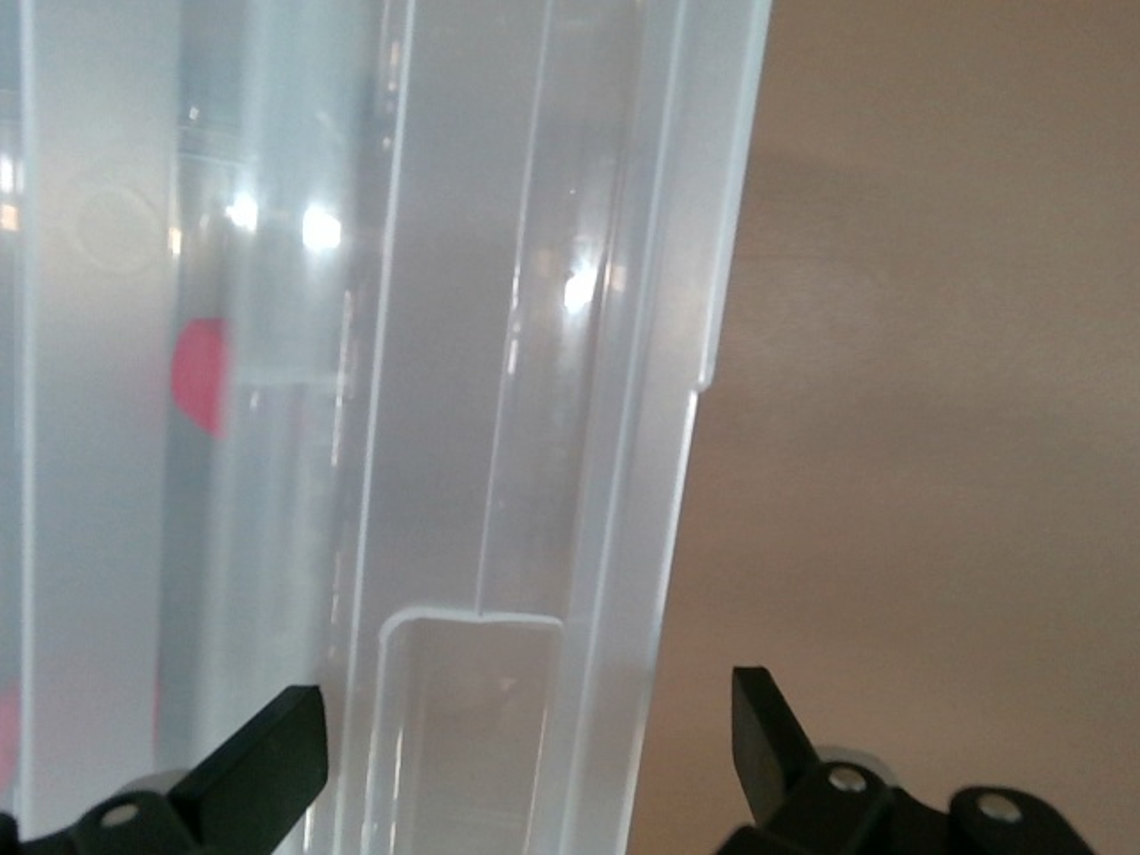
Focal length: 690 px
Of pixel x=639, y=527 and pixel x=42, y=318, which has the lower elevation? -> pixel x=42, y=318
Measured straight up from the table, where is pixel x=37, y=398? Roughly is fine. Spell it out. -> two centimetres
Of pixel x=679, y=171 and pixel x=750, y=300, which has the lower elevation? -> pixel x=750, y=300
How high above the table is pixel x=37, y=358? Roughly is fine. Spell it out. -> two centimetres
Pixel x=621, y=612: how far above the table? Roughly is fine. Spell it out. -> eleven centimetres
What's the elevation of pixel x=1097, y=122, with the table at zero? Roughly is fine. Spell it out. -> zero centimetres
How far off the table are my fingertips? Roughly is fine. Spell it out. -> fifteen centimetres
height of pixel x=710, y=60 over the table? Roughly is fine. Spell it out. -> ten centimetres
